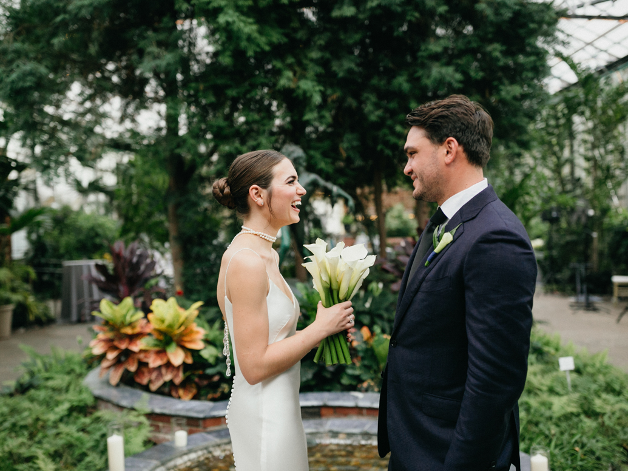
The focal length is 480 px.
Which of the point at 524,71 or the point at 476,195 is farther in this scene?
the point at 524,71

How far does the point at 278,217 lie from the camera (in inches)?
70.1

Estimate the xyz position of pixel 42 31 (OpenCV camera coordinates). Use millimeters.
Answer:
(-3275, -2461, 5861)

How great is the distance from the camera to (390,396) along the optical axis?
5.43 ft

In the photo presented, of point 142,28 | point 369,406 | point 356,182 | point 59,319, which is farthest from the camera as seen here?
point 59,319

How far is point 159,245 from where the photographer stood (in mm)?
9013

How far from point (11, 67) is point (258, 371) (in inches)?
231

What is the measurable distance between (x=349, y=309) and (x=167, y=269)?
968cm

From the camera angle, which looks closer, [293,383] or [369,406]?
[293,383]

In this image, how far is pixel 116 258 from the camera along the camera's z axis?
5.03 m

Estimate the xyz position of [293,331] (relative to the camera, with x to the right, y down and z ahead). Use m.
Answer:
(-0.08, 0.36, 1.83)

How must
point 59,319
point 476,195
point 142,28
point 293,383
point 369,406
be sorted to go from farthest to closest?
1. point 59,319
2. point 142,28
3. point 369,406
4. point 293,383
5. point 476,195

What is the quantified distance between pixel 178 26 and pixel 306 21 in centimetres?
164

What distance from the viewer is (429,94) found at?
6709mm

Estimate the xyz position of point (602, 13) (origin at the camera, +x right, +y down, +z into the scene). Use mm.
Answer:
(7107, -5483, 11855)

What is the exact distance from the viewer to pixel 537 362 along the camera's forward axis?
17.3ft

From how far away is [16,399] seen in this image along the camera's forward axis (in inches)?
169

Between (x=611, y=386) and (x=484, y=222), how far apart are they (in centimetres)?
403

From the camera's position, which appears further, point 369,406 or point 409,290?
point 369,406

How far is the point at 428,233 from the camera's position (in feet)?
5.58

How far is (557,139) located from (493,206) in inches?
549

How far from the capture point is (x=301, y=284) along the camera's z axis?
15.4 feet

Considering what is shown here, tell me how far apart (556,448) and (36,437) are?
3.68 meters
